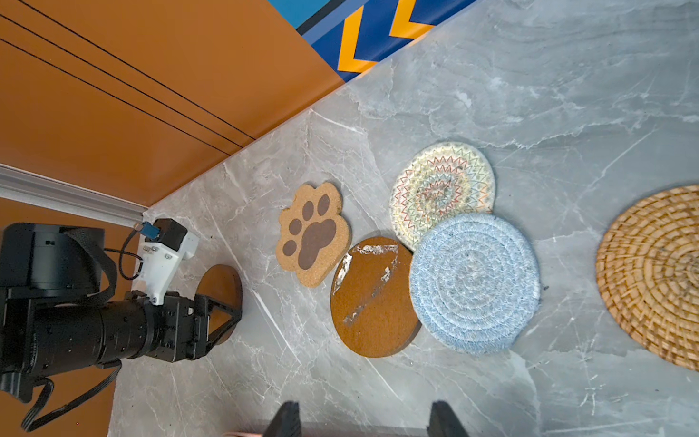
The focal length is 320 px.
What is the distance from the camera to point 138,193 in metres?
0.742

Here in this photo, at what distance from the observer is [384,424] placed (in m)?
0.282

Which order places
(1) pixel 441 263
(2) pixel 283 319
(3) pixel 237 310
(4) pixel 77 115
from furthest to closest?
(4) pixel 77 115
(3) pixel 237 310
(2) pixel 283 319
(1) pixel 441 263

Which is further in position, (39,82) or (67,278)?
(39,82)

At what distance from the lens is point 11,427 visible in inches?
21.39

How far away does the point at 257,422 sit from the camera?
37.7 centimetres

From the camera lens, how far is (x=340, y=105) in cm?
43.4

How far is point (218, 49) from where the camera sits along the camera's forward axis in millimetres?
423

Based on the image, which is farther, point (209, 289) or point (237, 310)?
point (209, 289)

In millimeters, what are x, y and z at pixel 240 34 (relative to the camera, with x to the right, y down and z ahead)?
(-129, -206, 406)

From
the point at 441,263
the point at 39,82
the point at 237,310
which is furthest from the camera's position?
the point at 39,82

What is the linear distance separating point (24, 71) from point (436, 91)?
52.3cm

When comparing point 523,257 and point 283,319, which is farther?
point 283,319

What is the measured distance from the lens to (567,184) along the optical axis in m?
0.240

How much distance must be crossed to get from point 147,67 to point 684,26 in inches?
21.87

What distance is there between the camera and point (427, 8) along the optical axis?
377 mm

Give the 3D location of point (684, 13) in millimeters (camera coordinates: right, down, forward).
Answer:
(244, -139, 223)

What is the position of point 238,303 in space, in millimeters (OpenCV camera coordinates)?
(-151, 110, 448)

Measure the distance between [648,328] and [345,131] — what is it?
34.2cm

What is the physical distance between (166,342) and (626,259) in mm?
429

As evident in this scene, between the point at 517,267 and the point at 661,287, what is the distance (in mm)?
85

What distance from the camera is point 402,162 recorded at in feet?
1.139

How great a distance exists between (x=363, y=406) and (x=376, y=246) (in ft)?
0.477
